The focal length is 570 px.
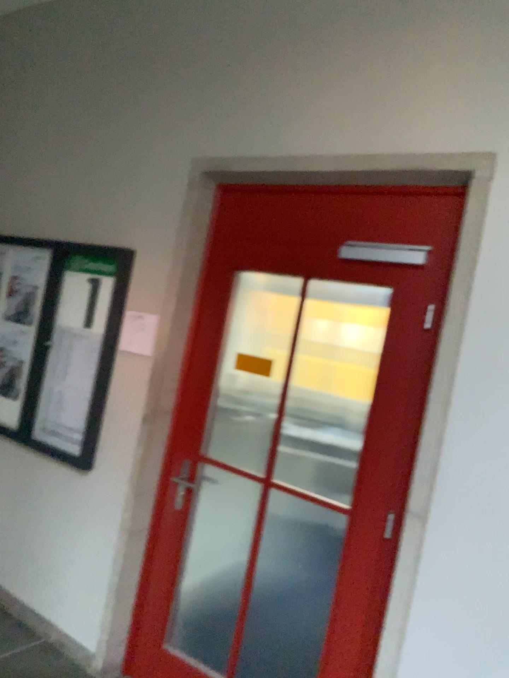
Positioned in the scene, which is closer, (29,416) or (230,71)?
(230,71)

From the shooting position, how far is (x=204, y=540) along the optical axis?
2.57 meters

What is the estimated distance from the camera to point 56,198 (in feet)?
10.8

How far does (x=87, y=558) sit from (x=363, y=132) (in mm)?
2367

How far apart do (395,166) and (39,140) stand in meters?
2.31

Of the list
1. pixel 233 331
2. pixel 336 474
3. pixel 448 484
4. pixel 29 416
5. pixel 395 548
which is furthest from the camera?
pixel 29 416

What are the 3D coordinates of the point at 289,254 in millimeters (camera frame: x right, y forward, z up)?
(153, 2469, 336)

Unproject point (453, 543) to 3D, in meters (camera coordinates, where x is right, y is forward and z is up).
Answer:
(0.66, 1.90, -0.70)

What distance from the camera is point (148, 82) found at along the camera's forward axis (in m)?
2.97

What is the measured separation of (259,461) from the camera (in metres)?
2.44

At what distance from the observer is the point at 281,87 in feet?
8.19

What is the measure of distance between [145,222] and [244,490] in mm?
1390

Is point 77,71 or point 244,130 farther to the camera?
point 77,71

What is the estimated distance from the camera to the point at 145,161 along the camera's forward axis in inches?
115

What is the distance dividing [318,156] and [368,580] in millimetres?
1665

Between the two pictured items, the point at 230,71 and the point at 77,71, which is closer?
the point at 230,71

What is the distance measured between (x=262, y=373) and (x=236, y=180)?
895 mm

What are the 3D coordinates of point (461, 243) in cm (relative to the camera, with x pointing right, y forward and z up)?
(73, 199, 31)

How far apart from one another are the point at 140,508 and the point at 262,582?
68cm

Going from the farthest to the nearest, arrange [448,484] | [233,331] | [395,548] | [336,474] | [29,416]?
[29,416]
[233,331]
[336,474]
[395,548]
[448,484]

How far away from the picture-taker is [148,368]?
272 cm

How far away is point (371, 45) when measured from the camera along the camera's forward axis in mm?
2275

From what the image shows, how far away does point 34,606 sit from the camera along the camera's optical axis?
2971 millimetres
